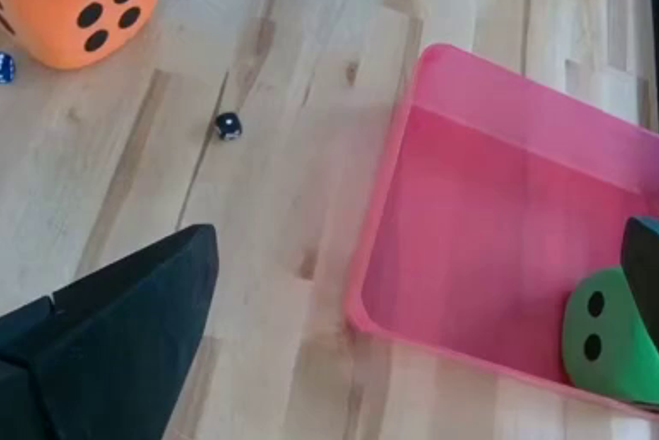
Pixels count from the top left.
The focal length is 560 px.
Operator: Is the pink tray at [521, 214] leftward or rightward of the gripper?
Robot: right
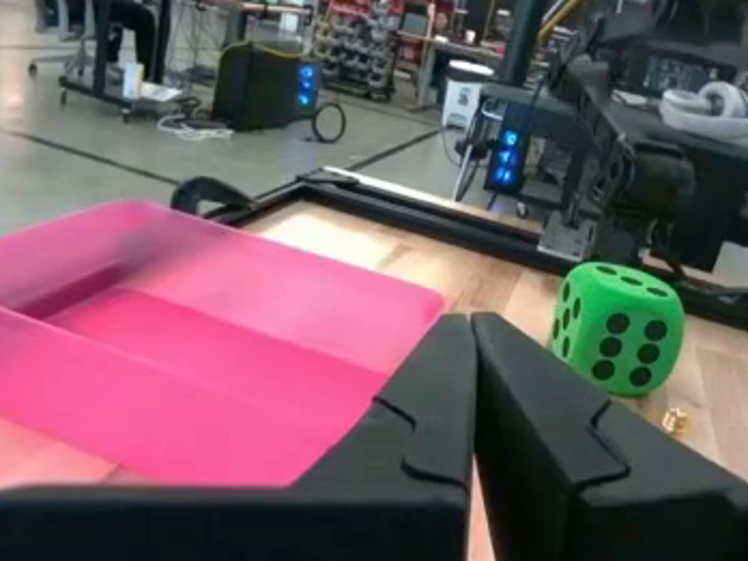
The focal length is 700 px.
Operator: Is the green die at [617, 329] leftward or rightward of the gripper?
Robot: right
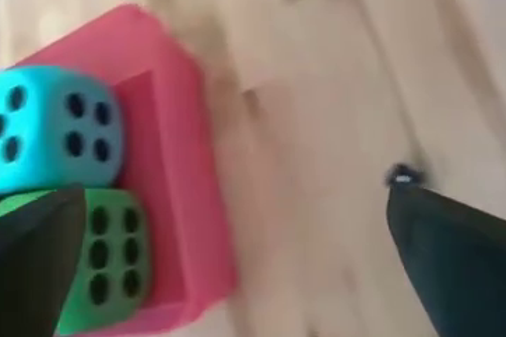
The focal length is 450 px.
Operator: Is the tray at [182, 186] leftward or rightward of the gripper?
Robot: left
